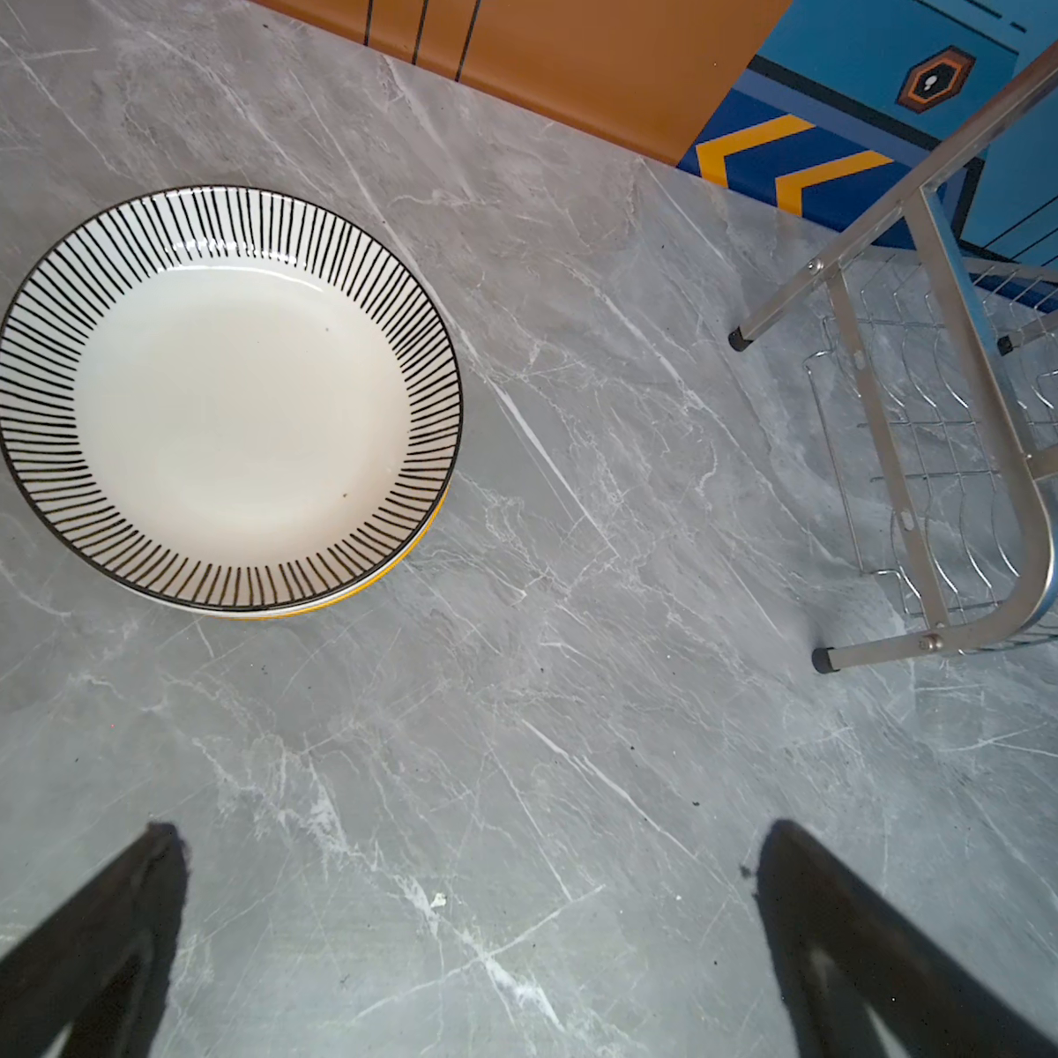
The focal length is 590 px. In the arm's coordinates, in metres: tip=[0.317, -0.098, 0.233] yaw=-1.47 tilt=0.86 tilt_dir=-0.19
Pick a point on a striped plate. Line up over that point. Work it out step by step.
Striped plate: pixel (236, 402)
Spot straight below the gripper: (337, 779)
Gap right in the image ≈ -0.068 m
Gap up in the image ≈ 0.179 m
Image right, in the arm's axes = (cos(yaw), sin(yaw)) = (cos(-1.47), sin(-1.47)) = (0.101, -0.995)
Image up, in the arm's axes = (-sin(yaw), cos(yaw)) = (0.995, 0.101)
Move = gap right × image right + gap up × image up = -0.068 × (0.101, -0.995) + 0.179 × (0.995, 0.101) = (0.171, 0.086) m
Goal = tip + move = (0.317, -0.098) + (0.171, 0.086) = (0.488, -0.012) m
Length of the move = √(0.171² + 0.086²) = 0.191 m
Lined up already (within 0.02 m)? 0.191 ≥ 0.02, so no
